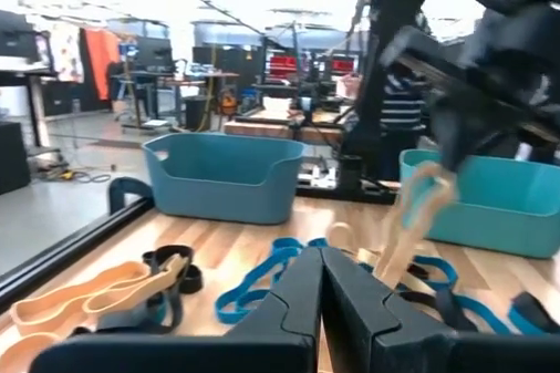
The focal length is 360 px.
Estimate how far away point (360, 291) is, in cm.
7.5
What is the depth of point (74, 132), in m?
5.154
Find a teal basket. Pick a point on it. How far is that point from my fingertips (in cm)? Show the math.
Where the fingertips would meet: pixel (323, 265), depth ~ 11.0 cm
Teal basket: pixel (245, 171), depth ~ 75.9 cm
Ahead = object depth - fingertip depth = 75.9 - 11.0 = 64.9 cm
Right of the fingertips ~ -10.5 cm
Down from the fingertips ~ -8.6 cm
Total distance = sqrt(ahead**2 + right**2 + down**2) = sqrt(64.9**2 + (-10.5)**2 + (-8.6)**2) = 66.3 cm
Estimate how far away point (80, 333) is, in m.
0.315
